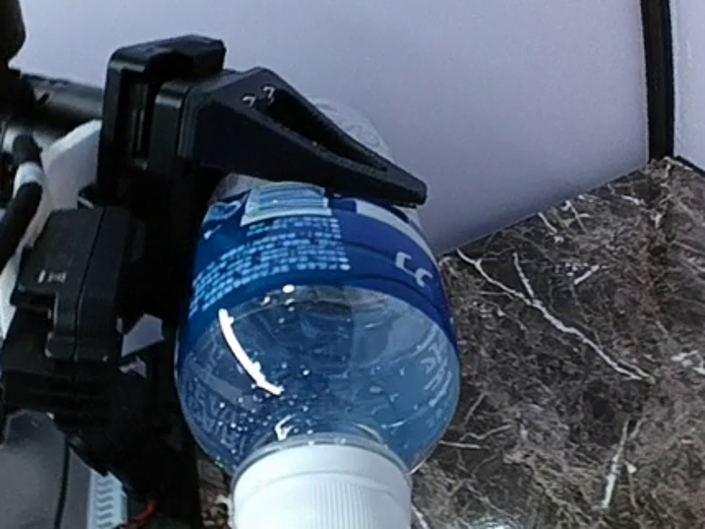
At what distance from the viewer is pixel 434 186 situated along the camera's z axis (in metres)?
0.675

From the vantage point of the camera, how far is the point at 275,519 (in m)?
0.082

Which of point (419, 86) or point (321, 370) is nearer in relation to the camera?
point (321, 370)

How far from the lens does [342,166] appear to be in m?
0.164

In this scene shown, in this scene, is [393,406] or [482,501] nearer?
[393,406]

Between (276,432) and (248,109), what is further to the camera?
(248,109)

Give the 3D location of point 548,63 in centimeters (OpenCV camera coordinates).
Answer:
(24.0, -24.5, 63.2)

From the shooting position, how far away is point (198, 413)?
109 millimetres

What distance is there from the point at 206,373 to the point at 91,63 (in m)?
0.496

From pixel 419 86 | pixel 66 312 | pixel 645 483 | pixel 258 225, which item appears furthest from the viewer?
pixel 419 86

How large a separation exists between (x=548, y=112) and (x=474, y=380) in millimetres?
361

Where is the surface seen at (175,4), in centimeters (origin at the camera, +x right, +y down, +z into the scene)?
(-16.8, -25.3, 48.6)

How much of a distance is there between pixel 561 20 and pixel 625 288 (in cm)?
32.6

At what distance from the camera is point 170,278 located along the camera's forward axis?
0.171 meters

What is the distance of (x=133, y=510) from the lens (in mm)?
486

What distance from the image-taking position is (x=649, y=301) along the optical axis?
0.521m

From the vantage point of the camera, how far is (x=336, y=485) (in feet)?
0.284

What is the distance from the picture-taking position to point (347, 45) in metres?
0.557

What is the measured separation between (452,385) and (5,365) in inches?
3.69

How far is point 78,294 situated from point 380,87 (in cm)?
53.6

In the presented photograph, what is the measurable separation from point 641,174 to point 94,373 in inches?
29.32

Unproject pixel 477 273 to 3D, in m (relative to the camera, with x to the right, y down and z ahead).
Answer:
(0.142, 0.010, 0.632)

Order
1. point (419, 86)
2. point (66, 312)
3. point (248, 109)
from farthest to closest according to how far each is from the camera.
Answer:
point (419, 86) → point (248, 109) → point (66, 312)
